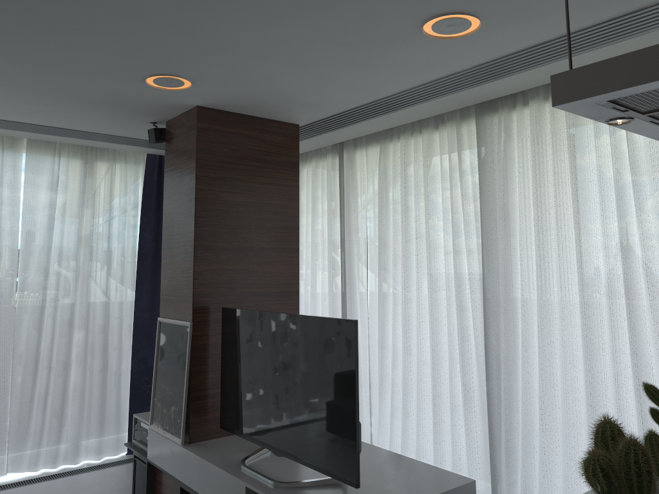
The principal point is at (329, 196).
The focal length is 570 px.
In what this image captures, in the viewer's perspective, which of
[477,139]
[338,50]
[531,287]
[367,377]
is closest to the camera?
[338,50]

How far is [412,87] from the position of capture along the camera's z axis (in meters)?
3.29

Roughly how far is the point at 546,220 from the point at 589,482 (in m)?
2.13

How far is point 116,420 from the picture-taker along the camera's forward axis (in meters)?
4.69

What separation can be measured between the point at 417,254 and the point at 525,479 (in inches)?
60.1

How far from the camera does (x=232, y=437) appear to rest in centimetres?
346

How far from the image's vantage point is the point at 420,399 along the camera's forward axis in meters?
3.92

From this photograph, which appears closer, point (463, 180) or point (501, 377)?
point (501, 377)

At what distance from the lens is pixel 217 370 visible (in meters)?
3.49

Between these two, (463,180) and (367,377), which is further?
(367,377)

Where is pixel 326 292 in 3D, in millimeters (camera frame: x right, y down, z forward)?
(-25, 822, 4861)

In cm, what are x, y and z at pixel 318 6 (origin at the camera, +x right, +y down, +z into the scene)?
(-4, -76, 227)

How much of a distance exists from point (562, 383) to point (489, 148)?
1.44 m

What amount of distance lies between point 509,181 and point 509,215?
212 mm

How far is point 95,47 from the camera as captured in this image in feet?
8.74

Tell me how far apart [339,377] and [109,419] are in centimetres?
301

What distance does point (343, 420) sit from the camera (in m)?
2.51

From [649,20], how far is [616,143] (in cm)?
73

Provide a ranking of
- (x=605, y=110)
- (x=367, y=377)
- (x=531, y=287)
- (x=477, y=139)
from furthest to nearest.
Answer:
1. (x=367, y=377)
2. (x=477, y=139)
3. (x=531, y=287)
4. (x=605, y=110)

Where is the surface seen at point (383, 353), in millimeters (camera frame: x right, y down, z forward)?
(398, 1166, 4215)

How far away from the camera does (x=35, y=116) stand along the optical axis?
3.84 m

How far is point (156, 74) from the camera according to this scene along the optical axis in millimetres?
3033
